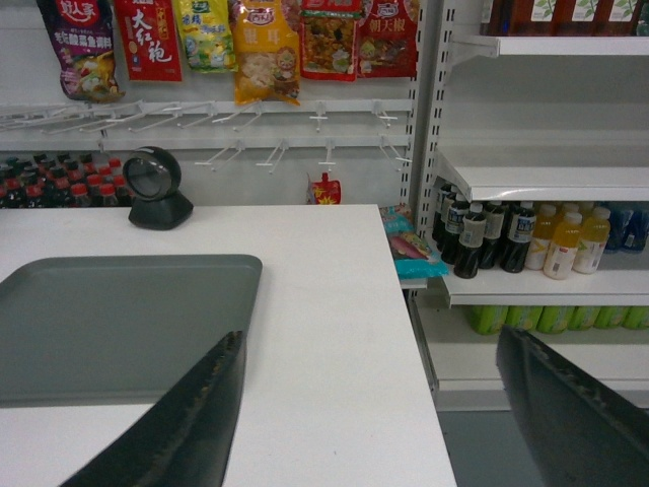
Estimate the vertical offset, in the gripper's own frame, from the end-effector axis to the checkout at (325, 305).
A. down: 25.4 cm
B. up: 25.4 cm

A.

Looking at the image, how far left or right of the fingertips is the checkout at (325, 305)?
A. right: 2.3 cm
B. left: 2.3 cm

B.

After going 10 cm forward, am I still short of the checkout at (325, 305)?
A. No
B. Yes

B.

